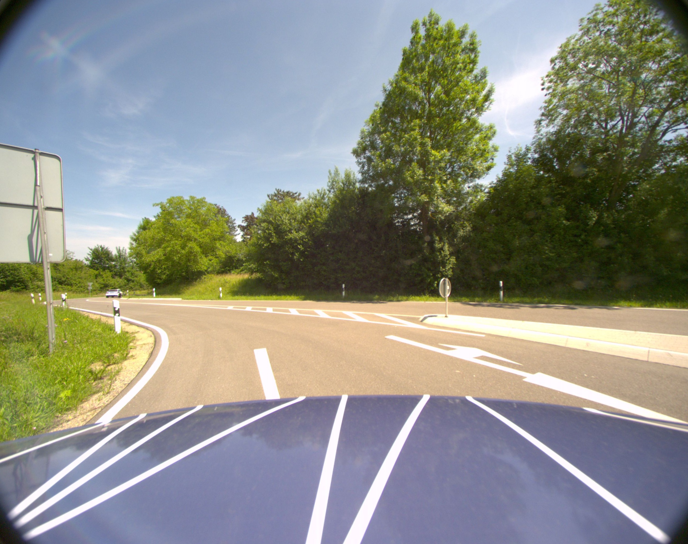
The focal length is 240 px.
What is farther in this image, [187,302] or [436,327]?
[187,302]

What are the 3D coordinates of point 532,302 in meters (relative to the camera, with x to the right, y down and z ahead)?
(8.94, 1.34, 11.58)

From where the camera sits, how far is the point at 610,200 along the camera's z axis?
12479 millimetres

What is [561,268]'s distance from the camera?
12688mm

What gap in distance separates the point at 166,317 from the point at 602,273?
20.9 m

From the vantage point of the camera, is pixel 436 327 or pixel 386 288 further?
pixel 386 288

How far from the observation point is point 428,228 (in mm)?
16634

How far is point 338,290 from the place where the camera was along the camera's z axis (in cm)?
2026

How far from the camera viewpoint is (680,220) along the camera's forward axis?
10477 millimetres

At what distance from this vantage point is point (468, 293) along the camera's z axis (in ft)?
50.3

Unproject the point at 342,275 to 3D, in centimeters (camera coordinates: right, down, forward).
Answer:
(-25, 7, 1881)

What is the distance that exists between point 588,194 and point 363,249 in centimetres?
1309

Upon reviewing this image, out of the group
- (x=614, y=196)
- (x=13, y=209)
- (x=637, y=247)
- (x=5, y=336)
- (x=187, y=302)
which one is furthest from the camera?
(x=187, y=302)

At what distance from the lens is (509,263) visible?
14.2m

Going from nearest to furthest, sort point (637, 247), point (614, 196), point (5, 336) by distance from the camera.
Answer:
point (5, 336) → point (637, 247) → point (614, 196)

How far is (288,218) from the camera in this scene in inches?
785

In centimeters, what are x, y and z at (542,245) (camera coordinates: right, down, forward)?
(1065, -158, 1303)

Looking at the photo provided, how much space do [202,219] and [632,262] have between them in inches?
1626

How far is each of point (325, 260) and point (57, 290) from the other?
2390 inches

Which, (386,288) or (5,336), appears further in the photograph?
(386,288)

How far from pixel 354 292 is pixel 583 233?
45.6ft

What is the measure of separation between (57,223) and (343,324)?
7.66 m

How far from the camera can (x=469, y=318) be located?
8810 millimetres
